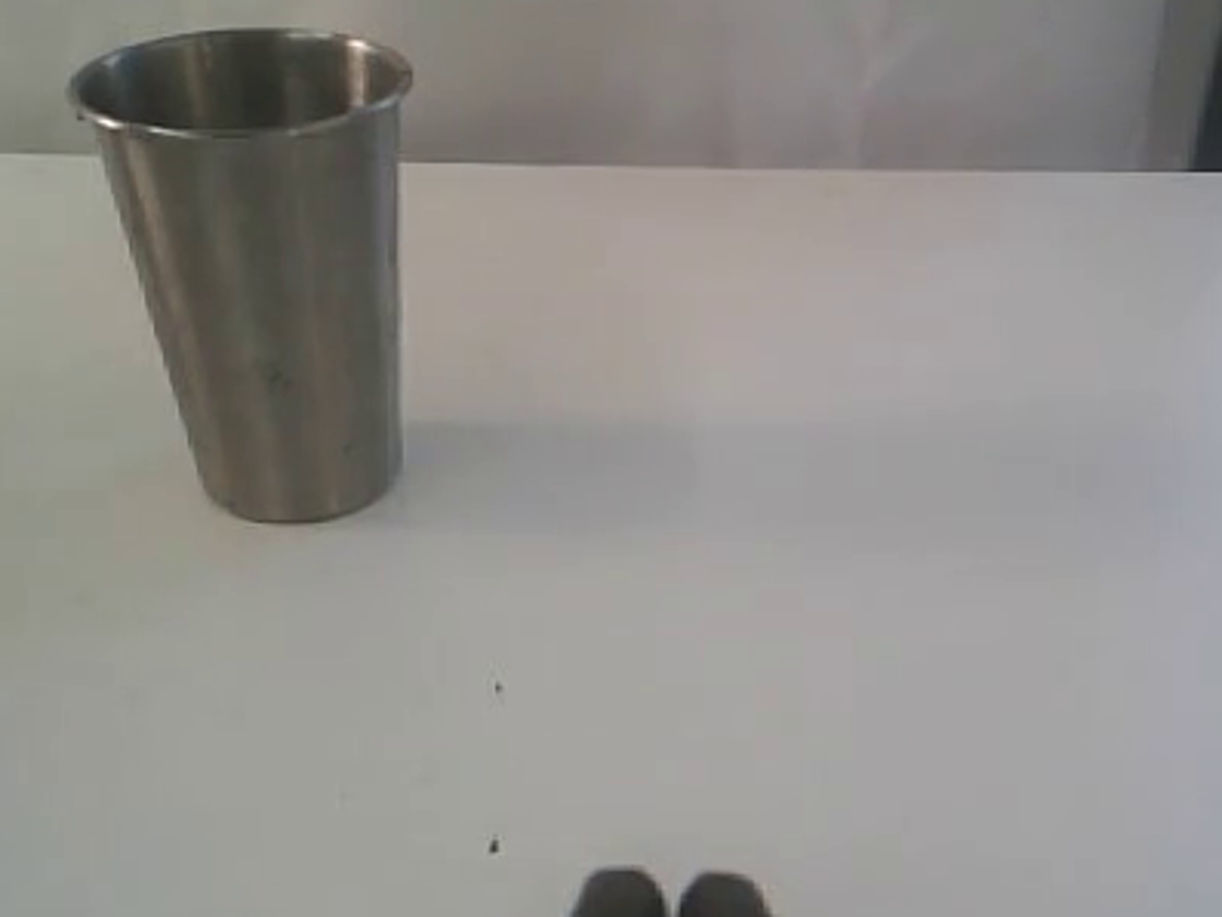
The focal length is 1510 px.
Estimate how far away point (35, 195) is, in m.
0.69
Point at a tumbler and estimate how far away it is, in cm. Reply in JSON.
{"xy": [260, 269], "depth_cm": 39.8}
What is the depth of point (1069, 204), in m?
0.68
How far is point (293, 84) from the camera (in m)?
0.44
